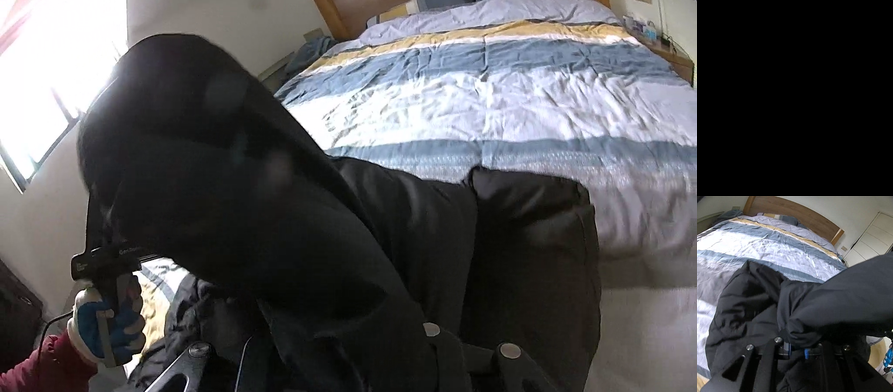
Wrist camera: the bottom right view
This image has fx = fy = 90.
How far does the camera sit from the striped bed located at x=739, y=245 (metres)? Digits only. 0.392
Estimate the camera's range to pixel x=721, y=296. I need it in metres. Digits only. 0.147
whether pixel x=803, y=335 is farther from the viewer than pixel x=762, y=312 No.
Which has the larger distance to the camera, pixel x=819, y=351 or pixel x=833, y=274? pixel x=833, y=274
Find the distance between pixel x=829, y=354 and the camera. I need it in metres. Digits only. 0.055
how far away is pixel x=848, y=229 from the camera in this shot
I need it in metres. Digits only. 1.376
